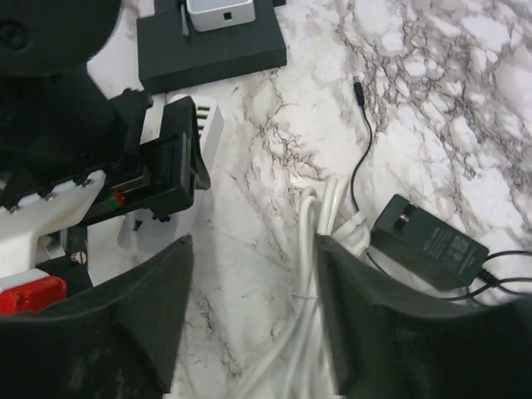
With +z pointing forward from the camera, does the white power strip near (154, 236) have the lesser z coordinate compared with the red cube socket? no
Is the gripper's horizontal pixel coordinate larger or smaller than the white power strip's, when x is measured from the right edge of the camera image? smaller
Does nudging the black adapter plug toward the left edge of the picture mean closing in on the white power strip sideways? yes
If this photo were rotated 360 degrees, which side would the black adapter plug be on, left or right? right
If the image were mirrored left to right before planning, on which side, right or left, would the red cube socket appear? right
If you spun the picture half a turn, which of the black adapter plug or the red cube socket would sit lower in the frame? the black adapter plug
